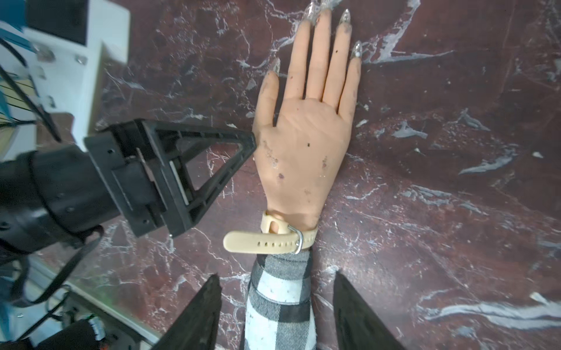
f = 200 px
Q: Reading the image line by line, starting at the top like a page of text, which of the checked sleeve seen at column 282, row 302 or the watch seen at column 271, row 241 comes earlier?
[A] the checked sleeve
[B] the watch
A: B
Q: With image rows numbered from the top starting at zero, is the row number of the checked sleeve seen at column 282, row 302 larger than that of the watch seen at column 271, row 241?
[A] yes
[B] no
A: A
